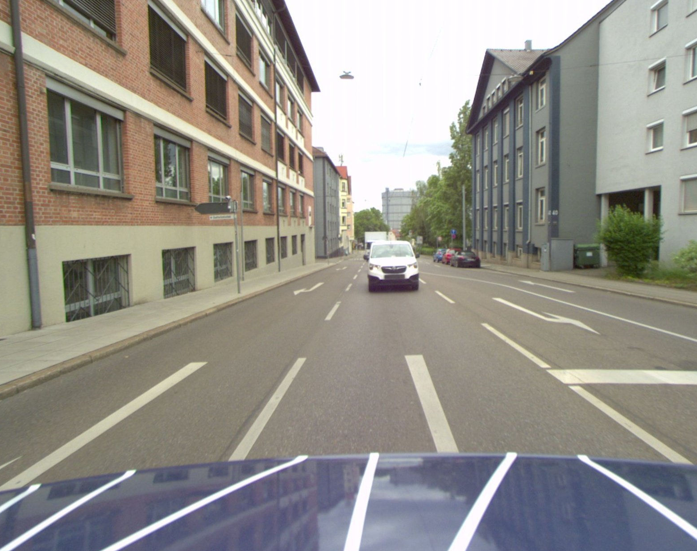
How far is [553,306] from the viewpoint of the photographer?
10936 mm

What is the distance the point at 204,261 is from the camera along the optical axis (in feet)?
50.8

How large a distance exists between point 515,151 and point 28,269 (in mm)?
29296

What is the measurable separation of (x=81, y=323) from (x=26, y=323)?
195 cm

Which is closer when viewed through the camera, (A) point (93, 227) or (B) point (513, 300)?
(A) point (93, 227)

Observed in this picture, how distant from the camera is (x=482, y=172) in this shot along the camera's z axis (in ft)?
126

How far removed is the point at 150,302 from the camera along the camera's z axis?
11972mm

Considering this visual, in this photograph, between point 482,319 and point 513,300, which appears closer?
point 482,319

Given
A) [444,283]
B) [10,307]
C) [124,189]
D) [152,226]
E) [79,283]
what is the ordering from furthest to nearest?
[444,283] → [152,226] → [124,189] → [79,283] → [10,307]

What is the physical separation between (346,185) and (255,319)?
7149 centimetres

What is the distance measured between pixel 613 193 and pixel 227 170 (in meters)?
20.8

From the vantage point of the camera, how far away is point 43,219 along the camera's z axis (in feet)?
27.1

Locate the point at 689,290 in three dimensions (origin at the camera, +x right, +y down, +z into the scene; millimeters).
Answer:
(11667, 495, 13113)

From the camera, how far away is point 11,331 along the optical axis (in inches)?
300

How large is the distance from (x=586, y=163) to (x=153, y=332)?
24.0 metres

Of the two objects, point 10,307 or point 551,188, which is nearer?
point 10,307

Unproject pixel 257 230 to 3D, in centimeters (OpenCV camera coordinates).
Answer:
(-482, -246, 2232)

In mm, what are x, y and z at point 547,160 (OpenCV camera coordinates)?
(12217, -7032, 23601)

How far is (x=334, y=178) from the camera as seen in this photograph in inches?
2470

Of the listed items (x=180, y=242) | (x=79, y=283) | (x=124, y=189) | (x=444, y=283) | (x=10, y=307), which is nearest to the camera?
(x=10, y=307)

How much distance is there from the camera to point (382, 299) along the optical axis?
13.0 m

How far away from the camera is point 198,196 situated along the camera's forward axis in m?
15.0

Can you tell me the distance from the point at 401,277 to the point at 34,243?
9.77 m
